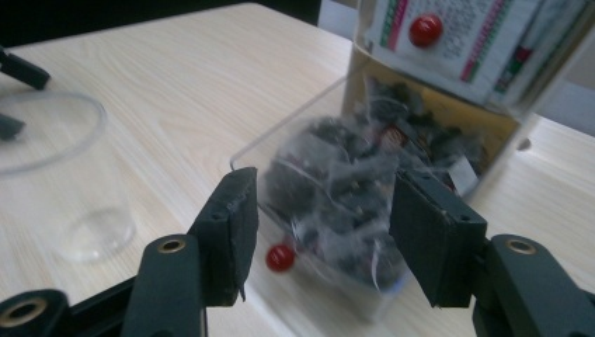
Prompt: Please tell me the depth of the red knob as seen from the camera. Measure in centimetres. Just the number.
Response: 17

